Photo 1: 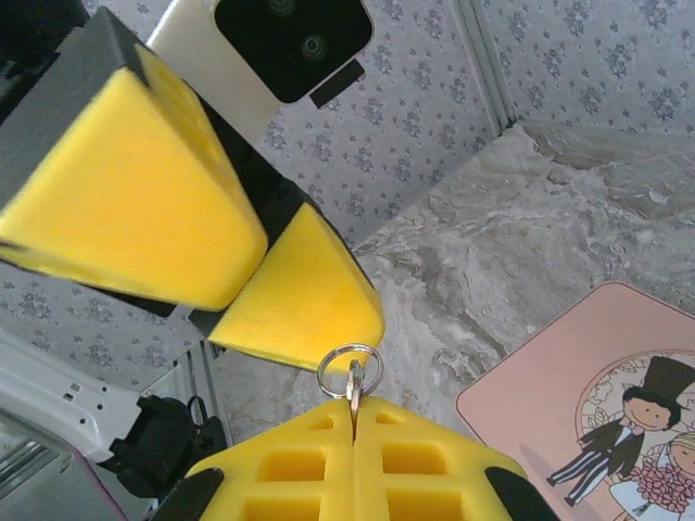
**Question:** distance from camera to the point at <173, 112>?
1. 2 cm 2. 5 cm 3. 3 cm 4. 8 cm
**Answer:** 4.

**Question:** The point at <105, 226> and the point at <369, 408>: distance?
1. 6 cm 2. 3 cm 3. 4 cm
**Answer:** 1.

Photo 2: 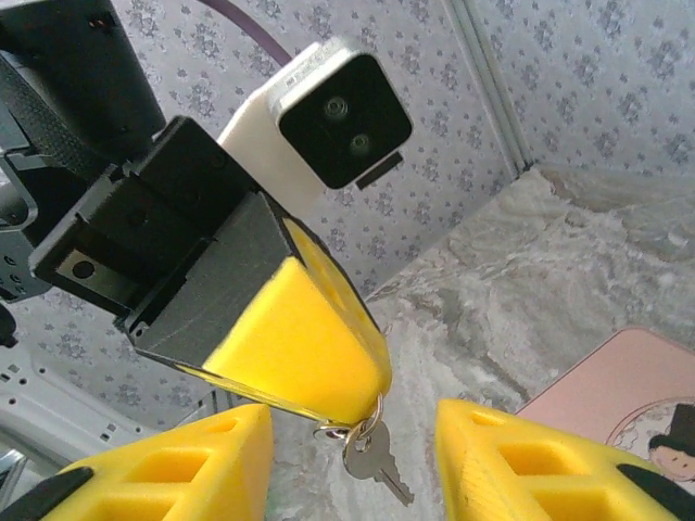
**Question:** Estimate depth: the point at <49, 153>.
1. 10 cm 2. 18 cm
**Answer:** 2.

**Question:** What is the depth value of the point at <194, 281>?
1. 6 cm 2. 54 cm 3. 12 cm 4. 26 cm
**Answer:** 3.

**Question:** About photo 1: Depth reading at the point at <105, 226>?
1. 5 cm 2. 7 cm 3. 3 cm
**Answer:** 2.

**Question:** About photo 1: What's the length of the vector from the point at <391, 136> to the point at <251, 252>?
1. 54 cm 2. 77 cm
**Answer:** 2.

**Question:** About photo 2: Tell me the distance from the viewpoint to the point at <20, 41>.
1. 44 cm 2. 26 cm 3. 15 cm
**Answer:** 3.

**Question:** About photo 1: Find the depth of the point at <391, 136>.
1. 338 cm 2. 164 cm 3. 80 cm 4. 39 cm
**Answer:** 3.

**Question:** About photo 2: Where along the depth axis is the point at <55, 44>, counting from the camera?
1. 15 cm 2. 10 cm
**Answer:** 1.

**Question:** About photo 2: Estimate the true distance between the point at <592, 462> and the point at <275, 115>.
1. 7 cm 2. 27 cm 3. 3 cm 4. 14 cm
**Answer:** 4.

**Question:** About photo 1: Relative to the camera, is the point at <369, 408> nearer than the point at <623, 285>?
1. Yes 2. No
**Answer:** 1.

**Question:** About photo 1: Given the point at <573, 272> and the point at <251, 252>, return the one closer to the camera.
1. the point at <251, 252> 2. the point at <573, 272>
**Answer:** 1.

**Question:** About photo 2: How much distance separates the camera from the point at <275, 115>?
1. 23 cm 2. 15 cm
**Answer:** 2.

